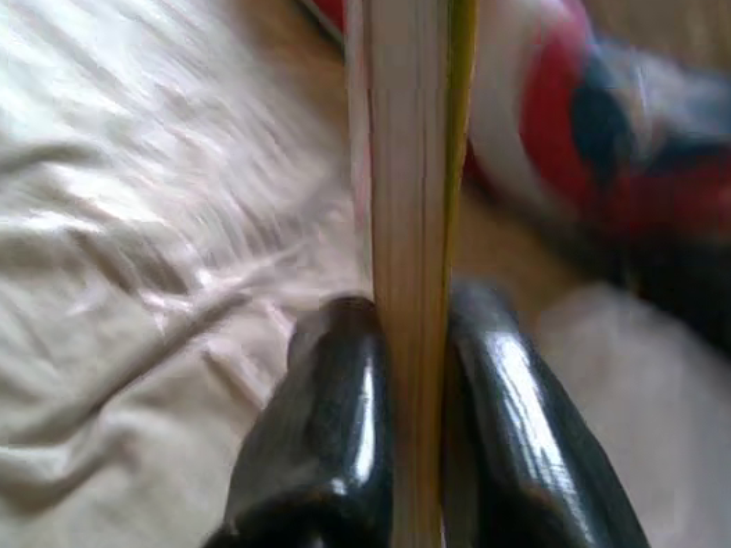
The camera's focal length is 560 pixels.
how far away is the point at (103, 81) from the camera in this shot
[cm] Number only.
40.6

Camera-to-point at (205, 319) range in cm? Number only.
33.8

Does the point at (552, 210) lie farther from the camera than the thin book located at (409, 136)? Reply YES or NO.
YES.

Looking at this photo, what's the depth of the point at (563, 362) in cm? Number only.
47.9

